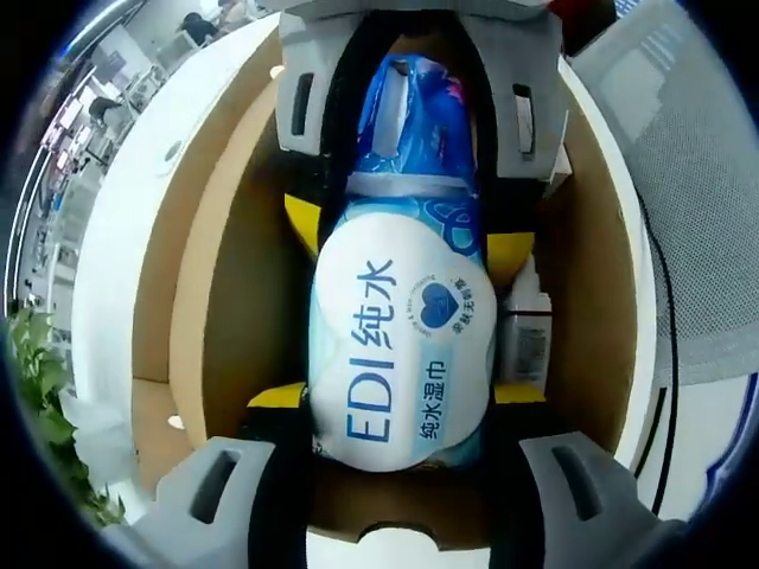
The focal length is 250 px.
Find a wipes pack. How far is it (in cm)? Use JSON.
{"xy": [401, 326], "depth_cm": 9.0}
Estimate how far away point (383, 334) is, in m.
0.090
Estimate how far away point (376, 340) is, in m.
0.090
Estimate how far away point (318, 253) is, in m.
0.126
